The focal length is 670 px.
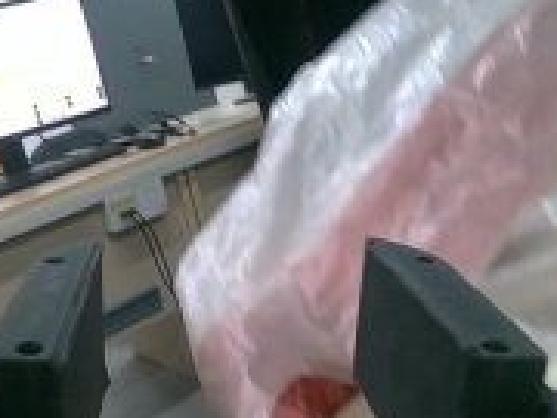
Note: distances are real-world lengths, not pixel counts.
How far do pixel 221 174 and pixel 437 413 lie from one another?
5.649 feet

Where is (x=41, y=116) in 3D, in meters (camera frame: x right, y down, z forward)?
(-0.657, -0.259, 1.806)

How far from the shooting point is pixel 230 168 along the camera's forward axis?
1.812 meters

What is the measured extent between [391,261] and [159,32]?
17.576ft

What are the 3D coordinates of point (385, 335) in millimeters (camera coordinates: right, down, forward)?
(15, 18, 99)

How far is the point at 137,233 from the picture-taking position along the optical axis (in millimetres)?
1621

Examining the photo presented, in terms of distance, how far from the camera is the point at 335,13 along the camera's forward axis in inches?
61.29

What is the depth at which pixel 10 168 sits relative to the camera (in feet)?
5.944

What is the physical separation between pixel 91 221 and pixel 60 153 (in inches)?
18.20

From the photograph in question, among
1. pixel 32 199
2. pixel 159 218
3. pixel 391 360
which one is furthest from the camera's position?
pixel 159 218

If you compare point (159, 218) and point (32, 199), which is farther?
point (159, 218)

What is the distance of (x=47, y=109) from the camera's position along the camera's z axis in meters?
1.813

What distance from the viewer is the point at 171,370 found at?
6.818 ft

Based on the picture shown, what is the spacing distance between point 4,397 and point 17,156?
1900mm

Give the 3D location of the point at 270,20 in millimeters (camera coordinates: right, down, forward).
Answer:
(-24, -405, 1496)

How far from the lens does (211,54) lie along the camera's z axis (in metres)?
2.309

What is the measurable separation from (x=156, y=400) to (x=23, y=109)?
0.910 metres

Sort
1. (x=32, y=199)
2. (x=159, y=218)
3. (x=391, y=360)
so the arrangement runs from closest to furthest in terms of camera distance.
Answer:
(x=391, y=360) < (x=32, y=199) < (x=159, y=218)

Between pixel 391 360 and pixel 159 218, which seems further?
pixel 159 218

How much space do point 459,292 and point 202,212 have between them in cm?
167.7

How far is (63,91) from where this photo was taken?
1839 mm

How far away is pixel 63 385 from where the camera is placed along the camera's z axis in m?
0.072
